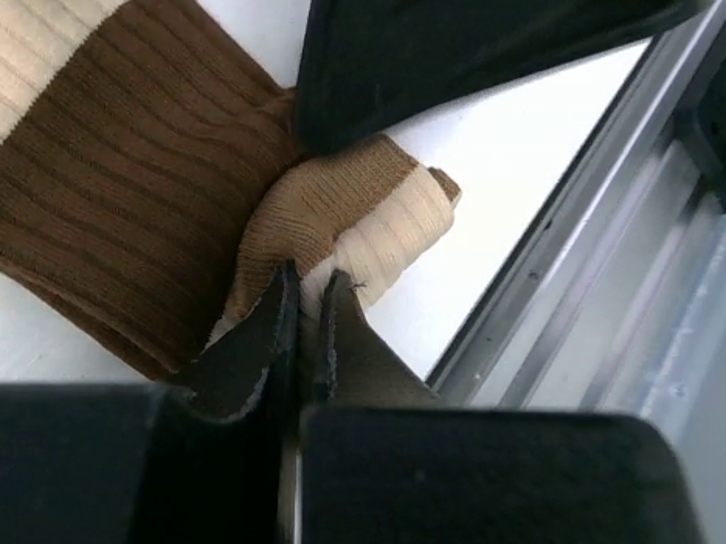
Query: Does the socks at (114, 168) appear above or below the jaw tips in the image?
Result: above
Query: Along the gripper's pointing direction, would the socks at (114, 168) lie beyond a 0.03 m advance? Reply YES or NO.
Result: NO
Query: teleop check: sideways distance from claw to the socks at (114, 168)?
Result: 0.046 m left
